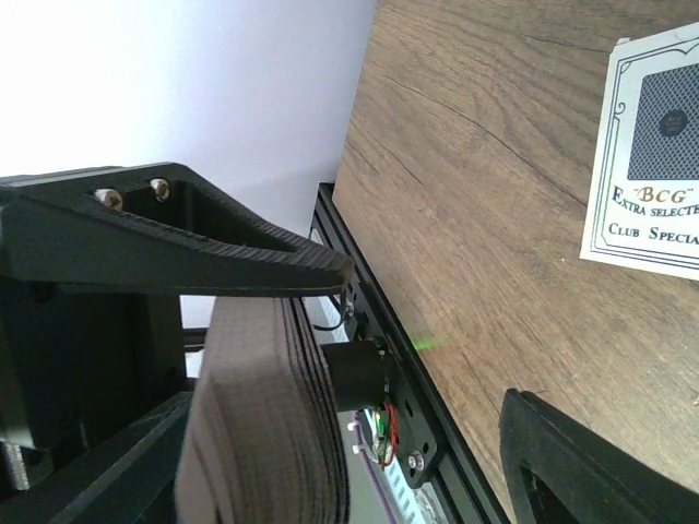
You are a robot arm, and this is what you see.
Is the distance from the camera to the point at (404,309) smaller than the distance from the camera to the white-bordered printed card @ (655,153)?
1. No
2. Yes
1. No
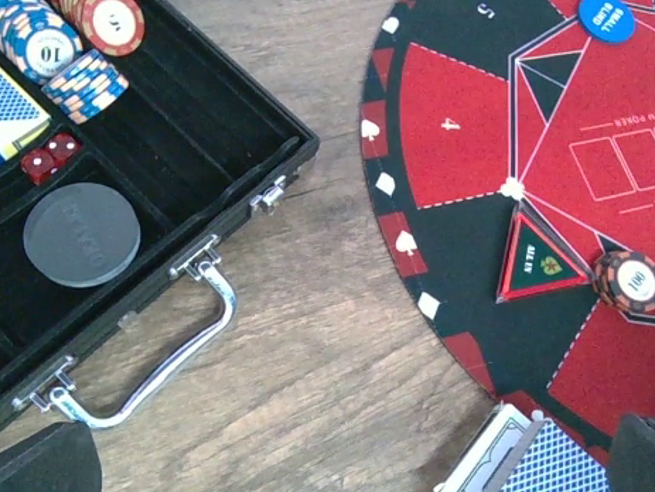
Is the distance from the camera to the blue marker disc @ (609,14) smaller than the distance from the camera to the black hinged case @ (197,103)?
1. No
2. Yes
1. No
